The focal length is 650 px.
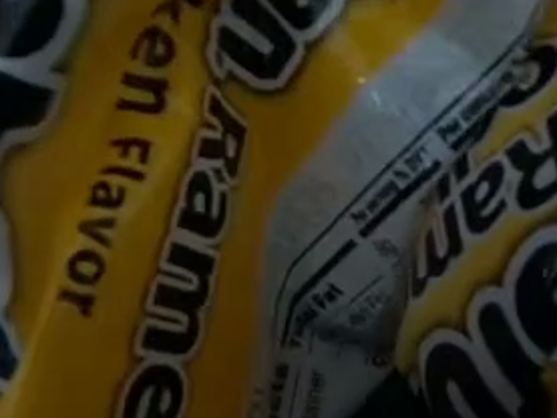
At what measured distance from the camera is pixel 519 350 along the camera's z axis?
0.069 m

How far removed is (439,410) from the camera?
0.076m

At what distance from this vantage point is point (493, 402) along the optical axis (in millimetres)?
72

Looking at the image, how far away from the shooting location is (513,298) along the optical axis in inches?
2.75

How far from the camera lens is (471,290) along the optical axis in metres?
0.074
